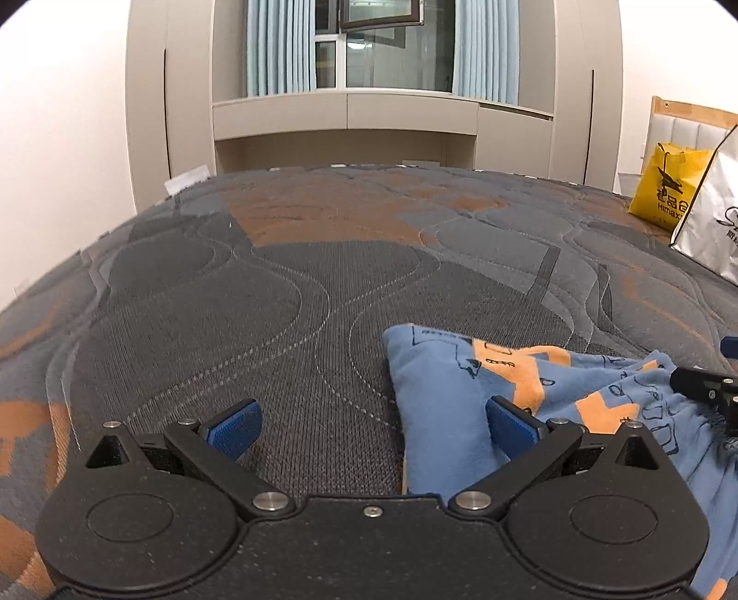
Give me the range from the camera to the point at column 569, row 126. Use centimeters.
~150.3 cm
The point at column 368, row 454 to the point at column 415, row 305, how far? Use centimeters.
~16.0 cm
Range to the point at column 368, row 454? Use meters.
~0.163 m
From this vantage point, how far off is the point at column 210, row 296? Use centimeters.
~30.6 cm
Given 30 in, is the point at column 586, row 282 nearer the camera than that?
yes
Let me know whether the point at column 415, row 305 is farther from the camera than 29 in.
no
